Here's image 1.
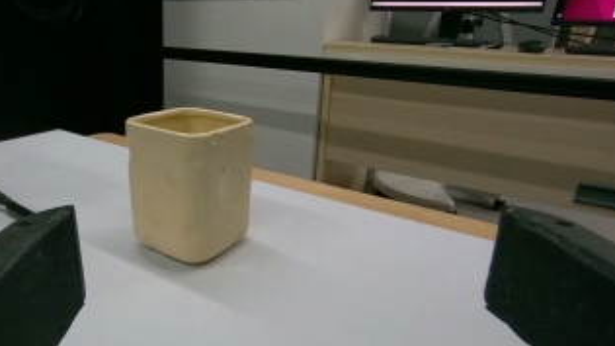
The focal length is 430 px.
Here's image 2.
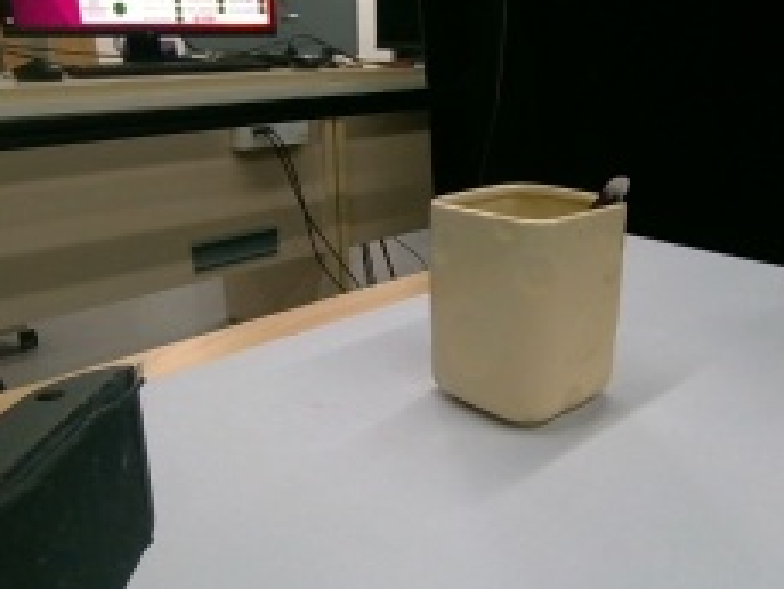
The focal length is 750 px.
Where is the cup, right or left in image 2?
Right.
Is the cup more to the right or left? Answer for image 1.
Left.
